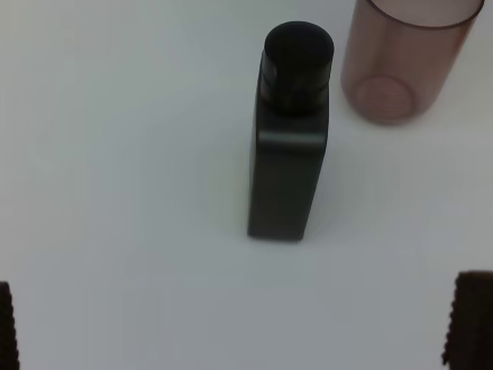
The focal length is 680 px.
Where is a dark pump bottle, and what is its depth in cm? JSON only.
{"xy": [291, 99], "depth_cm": 30.6}
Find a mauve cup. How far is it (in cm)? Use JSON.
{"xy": [421, 0], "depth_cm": 40.0}
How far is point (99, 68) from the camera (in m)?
0.460
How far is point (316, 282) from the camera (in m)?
0.370
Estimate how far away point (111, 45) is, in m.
0.472
